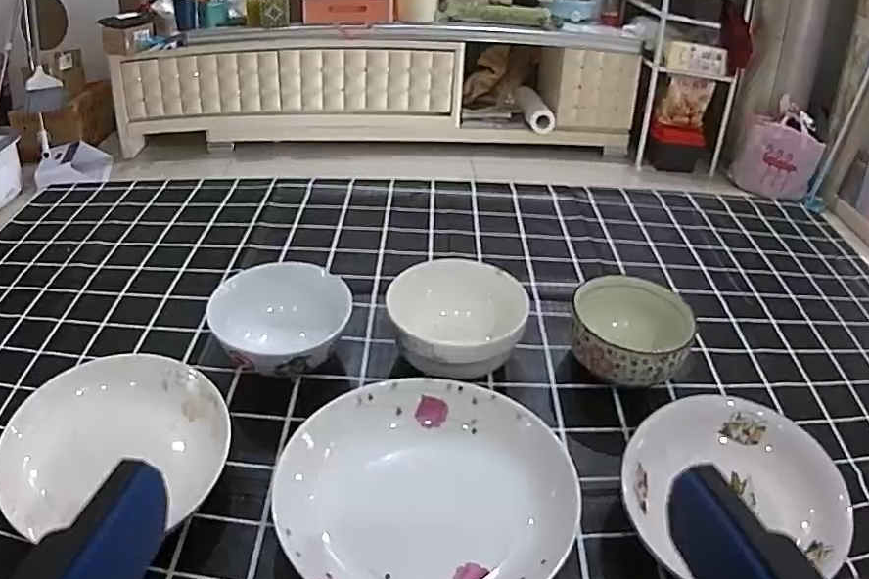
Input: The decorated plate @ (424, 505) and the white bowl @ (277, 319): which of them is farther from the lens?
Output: white bowl
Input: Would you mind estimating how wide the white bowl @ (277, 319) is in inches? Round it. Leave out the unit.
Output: 4
